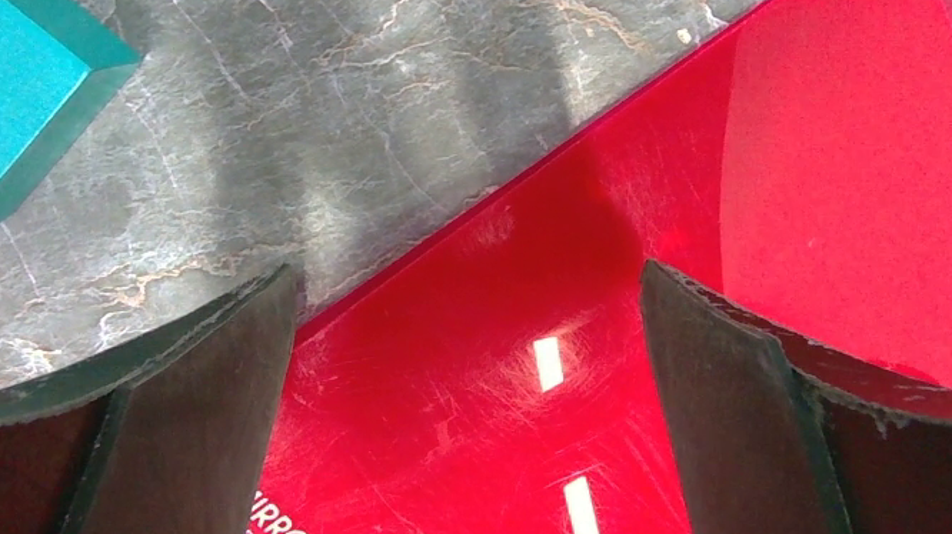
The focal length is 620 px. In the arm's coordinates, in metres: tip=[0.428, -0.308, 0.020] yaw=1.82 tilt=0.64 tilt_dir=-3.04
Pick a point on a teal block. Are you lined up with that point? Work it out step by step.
Teal block: at (0, 79)
Where the gripper would land if it went straight down: (465, 270)
Gap right in the picture: about -0.085 m
Gap up in the picture: about 0.050 m
Picture right, in the arm's axes = (cos(yaw), sin(yaw)) = (cos(1.82), sin(1.82)) = (-0.247, 0.969)
Picture up, in the arm's axes = (-sin(yaw), cos(yaw)) = (-0.969, -0.247)
Move = gap right * picture right + gap up * picture up = -0.085 * (-0.247, 0.969) + 0.050 * (-0.969, -0.247) = (-0.027, -0.095) m
Target = tip + move = (0.428, -0.308) + (-0.027, -0.095) = (0.401, -0.403) m
Length of the move = sqrt((-0.027)^2 + (-0.095)^2) = 0.099 m
Lined up (within 0.02 m)? 0.099 >= 0.02, so no
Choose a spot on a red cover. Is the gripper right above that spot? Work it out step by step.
Red cover: at (812, 166)
Where the gripper would land if it went straight down: (465, 270)
Gap right in the picture: about 0.091 m
Gap up in the picture: about 0.024 m
Picture right, in the arm's axes = (cos(yaw), sin(yaw)) = (cos(1.82), sin(1.82)) = (-0.247, 0.969)
Picture up, in the arm's axes = (-sin(yaw), cos(yaw)) = (-0.969, -0.247)
Move = gap right * picture right + gap up * picture up = 0.091 * (-0.247, 0.969) + 0.024 * (-0.969, -0.247) = (-0.046, 0.082) m
Target = tip + move = (0.428, -0.308) + (-0.046, 0.082) = (0.382, -0.226) m
Length of the move = sqrt((-0.046)^2 + 0.082^2) = 0.094 m
Lined up (within 0.02 m)? 0.094 >= 0.02, so no
